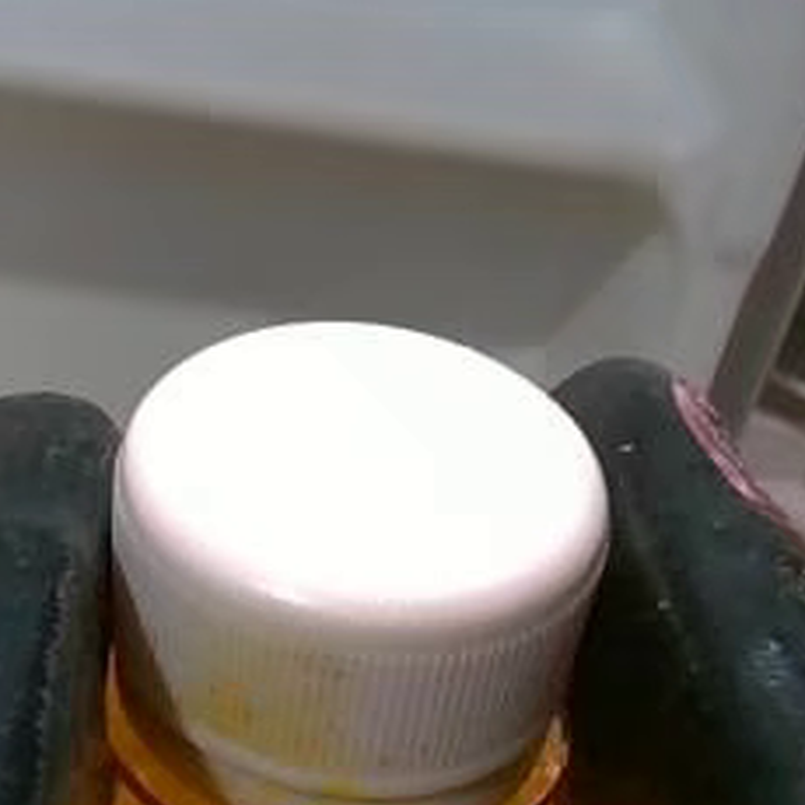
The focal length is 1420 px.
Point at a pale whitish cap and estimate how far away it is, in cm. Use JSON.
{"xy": [362, 516], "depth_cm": 7.4}
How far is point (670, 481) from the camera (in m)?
0.079
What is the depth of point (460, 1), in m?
0.352
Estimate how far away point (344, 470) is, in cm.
7.7
